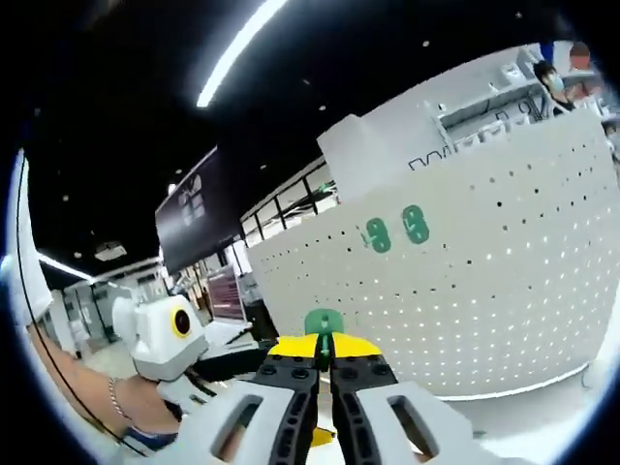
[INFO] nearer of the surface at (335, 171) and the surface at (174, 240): the surface at (174, 240)
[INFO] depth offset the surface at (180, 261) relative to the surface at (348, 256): 452 mm
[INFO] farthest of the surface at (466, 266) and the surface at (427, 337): the surface at (427, 337)
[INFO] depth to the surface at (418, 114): 2099 mm
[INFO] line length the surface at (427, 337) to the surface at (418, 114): 2785 mm
